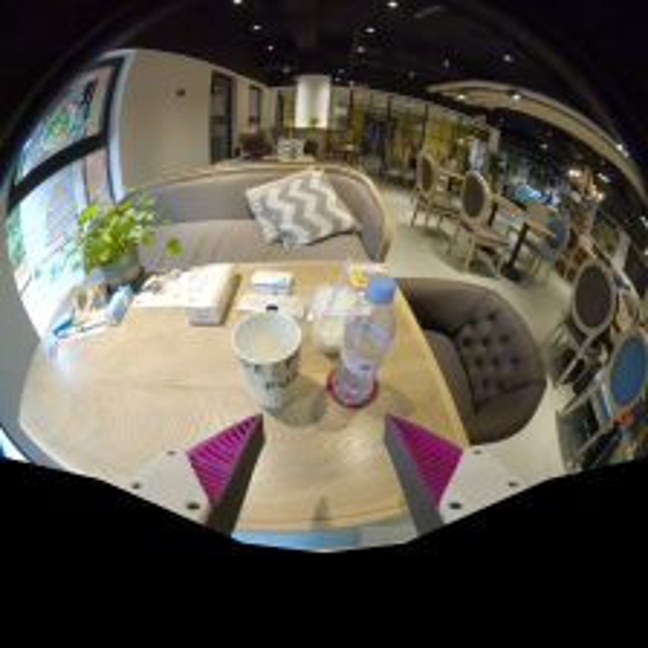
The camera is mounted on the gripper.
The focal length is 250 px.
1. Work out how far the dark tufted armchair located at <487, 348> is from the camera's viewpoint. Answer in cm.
73.3
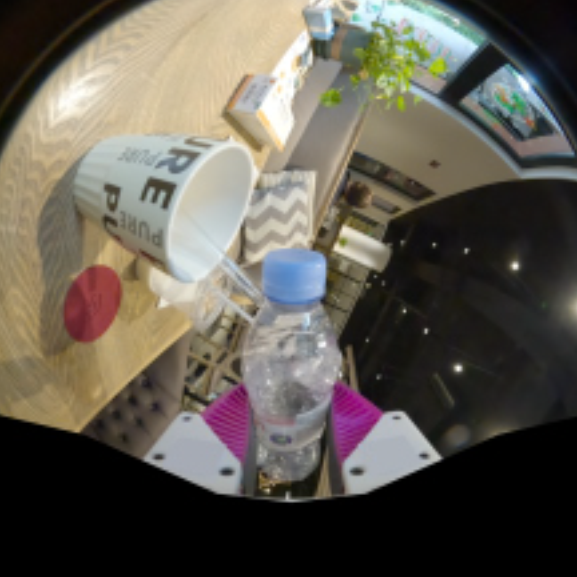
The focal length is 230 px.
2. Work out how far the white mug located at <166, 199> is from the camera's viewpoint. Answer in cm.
8.7
